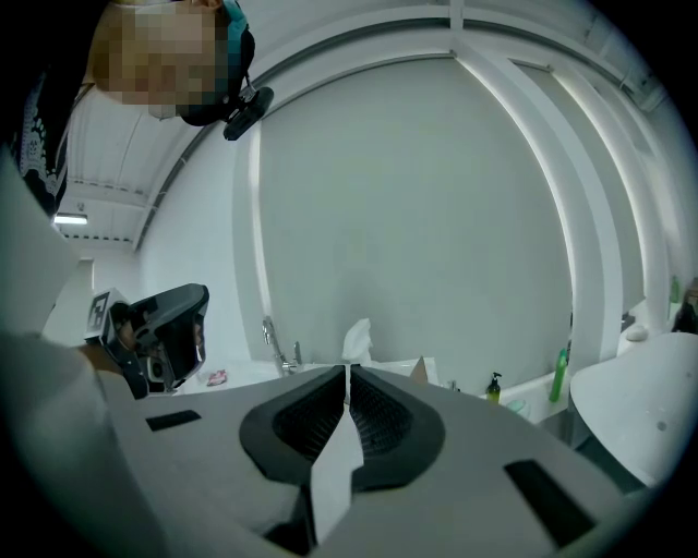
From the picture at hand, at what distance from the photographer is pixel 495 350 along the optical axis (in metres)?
0.539

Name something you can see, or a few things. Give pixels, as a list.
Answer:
- bottle (494, 389)

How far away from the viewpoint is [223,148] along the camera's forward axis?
2.532ft

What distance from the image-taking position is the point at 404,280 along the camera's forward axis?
64.5 centimetres

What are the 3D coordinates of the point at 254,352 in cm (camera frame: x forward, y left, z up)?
(69.0, 46.5, -35.5)

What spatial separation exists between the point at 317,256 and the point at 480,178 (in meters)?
0.808

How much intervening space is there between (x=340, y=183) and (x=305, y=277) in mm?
475

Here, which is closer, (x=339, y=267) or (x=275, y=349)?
(x=275, y=349)

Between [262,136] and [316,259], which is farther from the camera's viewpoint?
[262,136]

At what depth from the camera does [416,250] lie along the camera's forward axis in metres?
0.626

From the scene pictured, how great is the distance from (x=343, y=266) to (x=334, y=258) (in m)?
0.054

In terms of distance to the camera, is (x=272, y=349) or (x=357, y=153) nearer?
(x=272, y=349)

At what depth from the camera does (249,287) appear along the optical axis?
74.7 cm

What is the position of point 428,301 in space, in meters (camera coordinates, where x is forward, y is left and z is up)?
(0.620, -0.309, -0.089)

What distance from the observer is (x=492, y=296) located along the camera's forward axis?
54.3cm

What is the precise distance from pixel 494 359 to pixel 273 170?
151.0 cm

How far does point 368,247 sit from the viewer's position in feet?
2.235

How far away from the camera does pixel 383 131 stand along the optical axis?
24.96 inches
